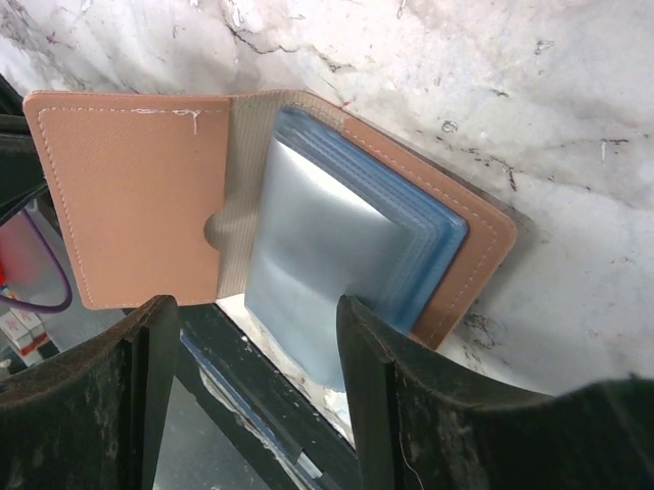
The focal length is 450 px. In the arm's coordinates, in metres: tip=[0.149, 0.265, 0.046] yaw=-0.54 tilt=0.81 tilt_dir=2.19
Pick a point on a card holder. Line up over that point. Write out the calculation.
Card holder: at (153, 158)
Where the gripper would land: (294, 279)
Offset right in the picture ≈ -0.038 m
Offset up in the picture ≈ 0.044 m
Picture right, in the arm's axes = (cos(yaw), sin(yaw)) = (cos(-0.54), sin(-0.54)) = (0.858, -0.514)
Picture up, in the arm's axes = (-sin(yaw), cos(yaw)) = (0.514, 0.858)
Move = offset right * picture right + offset up * picture up = -0.038 * (0.858, -0.514) + 0.044 * (0.514, 0.858) = (-0.010, 0.057) m
Target = tip + move = (0.149, 0.265) + (-0.010, 0.057) = (0.139, 0.322) m
Length of the move = sqrt((-0.010)^2 + 0.057^2) = 0.058 m
Already lined up (within 0.02 m)? 0.058 >= 0.02, so no
